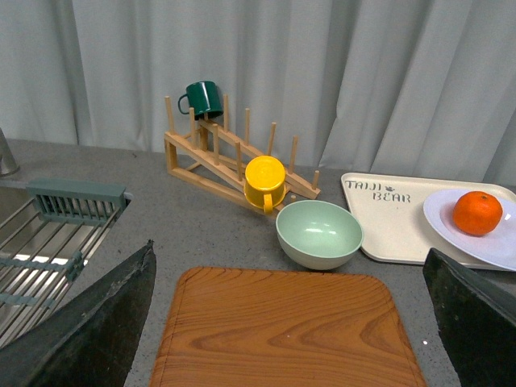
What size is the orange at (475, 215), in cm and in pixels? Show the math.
Real size ≈ 7.8 cm
Opposite edges: (467, 233), (487, 193)
Size in the image = sqrt((487 - 467)^2 + (233 - 193)^2) = 45 px
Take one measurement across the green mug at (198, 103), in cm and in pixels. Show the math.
Real size ≈ 7.1 cm
Opposite edges: (193, 83), (202, 116)
Size in the image = sqrt((202 - 193)^2 + (116 - 83)^2) = 34 px
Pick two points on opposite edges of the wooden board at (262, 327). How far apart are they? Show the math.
Real size ≈ 30.3 cm
Opposite edges: (165, 327), (403, 327)
Size in the image = 403 - 165 = 238 px
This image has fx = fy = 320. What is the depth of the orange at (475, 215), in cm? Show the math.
Depth = focal length * real size / size in the image = 320 * 7.8 / 45 = 55.5 cm
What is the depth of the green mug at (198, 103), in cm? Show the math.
Depth = focal length * real size / size in the image = 320 * 7.1 / 34 = 66.8 cm
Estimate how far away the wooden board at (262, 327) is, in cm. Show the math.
Depth = focal length * real size / size in the image = 320 * 30.3 / 238 = 40.7 cm
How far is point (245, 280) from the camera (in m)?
0.460
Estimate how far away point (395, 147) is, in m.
0.729
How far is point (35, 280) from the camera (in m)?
0.518
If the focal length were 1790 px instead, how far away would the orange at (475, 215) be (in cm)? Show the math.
Depth = focal length * real size / size in the image = 1790 * 7.8 / 45 = 310.3 cm
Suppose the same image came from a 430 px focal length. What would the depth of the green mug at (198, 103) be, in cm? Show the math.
Depth = focal length * real size / size in the image = 430 * 7.1 / 34 = 89.8 cm
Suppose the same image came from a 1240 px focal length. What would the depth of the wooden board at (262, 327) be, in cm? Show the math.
Depth = focal length * real size / size in the image = 1240 * 30.3 / 238 = 157.9 cm
